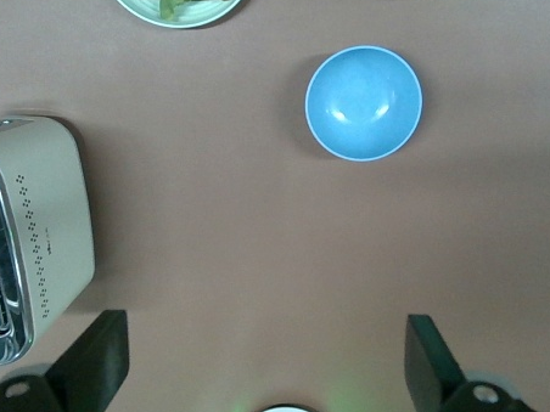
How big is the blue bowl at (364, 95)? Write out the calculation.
Actual span ≈ 13.6 cm
Opposite edges: (306, 103), (422, 103)
Span in pixels = 422 − 306 = 116 px
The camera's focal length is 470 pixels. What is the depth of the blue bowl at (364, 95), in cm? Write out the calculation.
Depth = focal length × actual span ÷ span in pixels = 470 × 13.6 ÷ 116 = 55.1 cm
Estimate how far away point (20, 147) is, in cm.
50.6
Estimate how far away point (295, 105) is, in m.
0.605
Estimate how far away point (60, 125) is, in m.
0.598
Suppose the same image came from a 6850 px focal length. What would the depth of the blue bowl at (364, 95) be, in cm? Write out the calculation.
Depth = focal length × actual span ÷ span in pixels = 6850 × 13.6 ÷ 116 = 803.1 cm
